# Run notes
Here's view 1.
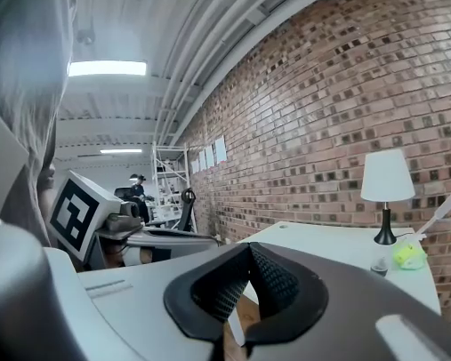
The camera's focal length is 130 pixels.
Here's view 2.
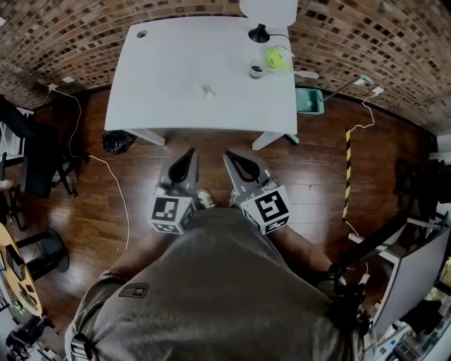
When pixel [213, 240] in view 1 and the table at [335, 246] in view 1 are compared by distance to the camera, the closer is pixel [213, 240] in view 1.
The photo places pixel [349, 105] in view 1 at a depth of 44.7 cm.
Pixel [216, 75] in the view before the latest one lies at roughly 155.2 cm from the camera.
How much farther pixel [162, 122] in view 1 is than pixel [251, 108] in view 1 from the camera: 190.3 cm.
